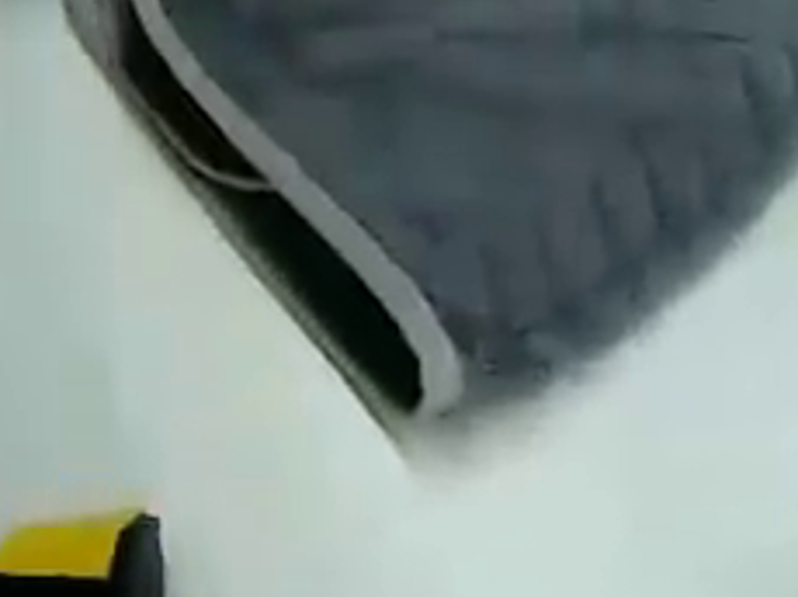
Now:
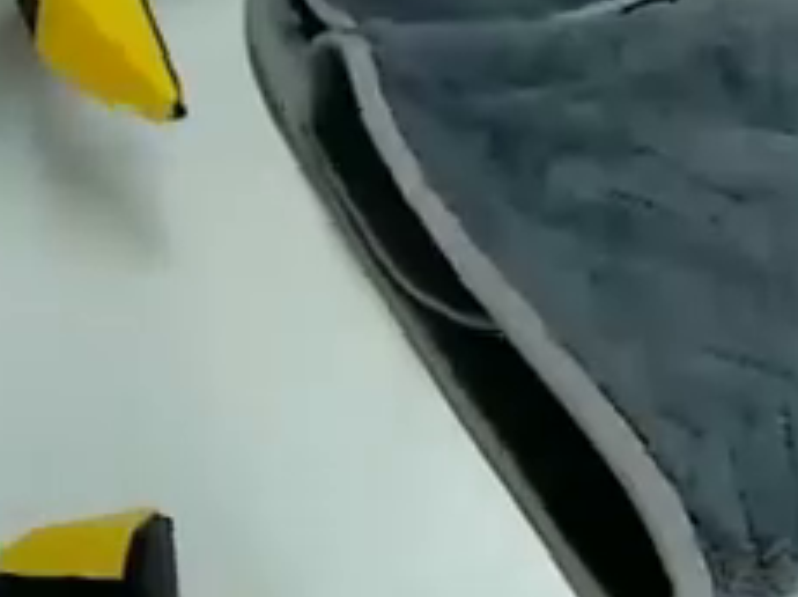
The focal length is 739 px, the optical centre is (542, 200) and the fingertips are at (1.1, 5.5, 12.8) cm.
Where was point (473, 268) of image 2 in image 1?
[250, 141]
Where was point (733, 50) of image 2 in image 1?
out of view
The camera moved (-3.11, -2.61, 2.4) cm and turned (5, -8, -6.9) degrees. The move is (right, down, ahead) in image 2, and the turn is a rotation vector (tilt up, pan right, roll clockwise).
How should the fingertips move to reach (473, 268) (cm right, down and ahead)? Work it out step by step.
Match in image 1: (250, 141)
Lens distortion: too large to triangulate
Depth by eye ≈ 14.2 cm
Right of the camera = (x − centre x) × depth / focal length = (473 − 542) × 14.2 / 739 = -1.3 cm
Down from the camera = (y − centre y) × depth / focal length = (268 − 200) × 14.2 / 739 = 1.3 cm
Offset = (right, down, depth) − fingertips = (-1.3, 1.3, 14.2) − (1.1, 5.5, 12.8) = (-2.4, -4.2, 1.4) cm
Between the fingers? no
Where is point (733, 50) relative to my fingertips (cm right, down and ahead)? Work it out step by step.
Match in image 1: out of view, so can't triangulate
Depth by eye ≈ 20.9 cm
Right of the camera ≈ 5.6 cm
Down from the camera ≈ -4.4 cm
Offset = (right, down, depth) − fingertips = (5.6, -4.4, 20.9) − (1.1, 5.5, 12.8) = (4.5, -9.9, 8.1) cm
Between the fingers? no
